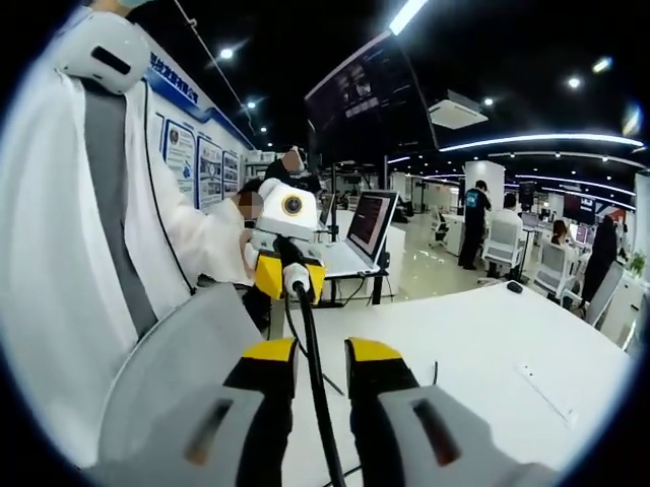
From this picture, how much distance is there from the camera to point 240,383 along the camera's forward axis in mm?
62

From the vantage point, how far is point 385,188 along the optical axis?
72.0cm

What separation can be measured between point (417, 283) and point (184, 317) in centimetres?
272.3

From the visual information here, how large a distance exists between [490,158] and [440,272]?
4.235 meters

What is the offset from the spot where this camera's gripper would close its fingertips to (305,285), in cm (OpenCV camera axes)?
(-2.1, -2.6, 5.4)

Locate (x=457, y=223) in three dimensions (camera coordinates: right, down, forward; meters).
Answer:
(2.439, -0.375, 3.401)

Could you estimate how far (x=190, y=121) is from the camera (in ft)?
5.811

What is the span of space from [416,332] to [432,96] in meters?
3.055

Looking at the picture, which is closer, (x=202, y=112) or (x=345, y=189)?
(x=202, y=112)

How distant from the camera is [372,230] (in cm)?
70.1

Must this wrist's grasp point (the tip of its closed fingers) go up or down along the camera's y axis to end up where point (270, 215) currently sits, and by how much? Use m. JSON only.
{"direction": "up", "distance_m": 0.096}

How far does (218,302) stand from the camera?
32.3cm

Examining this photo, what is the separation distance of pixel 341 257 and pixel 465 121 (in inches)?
132.19

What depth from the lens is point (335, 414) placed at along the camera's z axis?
0.298 meters

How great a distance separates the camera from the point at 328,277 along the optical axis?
1.999 feet

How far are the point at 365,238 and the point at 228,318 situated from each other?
53.2 cm

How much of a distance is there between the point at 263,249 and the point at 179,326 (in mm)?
170

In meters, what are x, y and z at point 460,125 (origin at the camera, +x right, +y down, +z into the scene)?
(2.226, -1.959, 2.598)

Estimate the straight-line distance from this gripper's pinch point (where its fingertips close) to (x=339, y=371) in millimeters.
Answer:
365

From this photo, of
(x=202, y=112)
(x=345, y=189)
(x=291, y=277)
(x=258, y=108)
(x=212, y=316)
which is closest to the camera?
(x=291, y=277)

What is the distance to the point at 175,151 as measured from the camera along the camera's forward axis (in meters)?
1.612

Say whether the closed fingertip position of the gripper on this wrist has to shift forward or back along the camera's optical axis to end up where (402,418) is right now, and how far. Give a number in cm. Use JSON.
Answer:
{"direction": "back", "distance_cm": 7.9}

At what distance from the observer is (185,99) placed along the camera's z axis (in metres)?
1.482

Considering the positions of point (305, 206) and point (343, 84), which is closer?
point (305, 206)

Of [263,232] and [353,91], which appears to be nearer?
[263,232]

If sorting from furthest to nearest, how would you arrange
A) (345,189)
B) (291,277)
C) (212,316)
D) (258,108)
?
(345,189) > (258,108) > (212,316) > (291,277)

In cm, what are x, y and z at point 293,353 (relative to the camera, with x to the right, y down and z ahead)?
(-1.5, 5.1, 8.9)
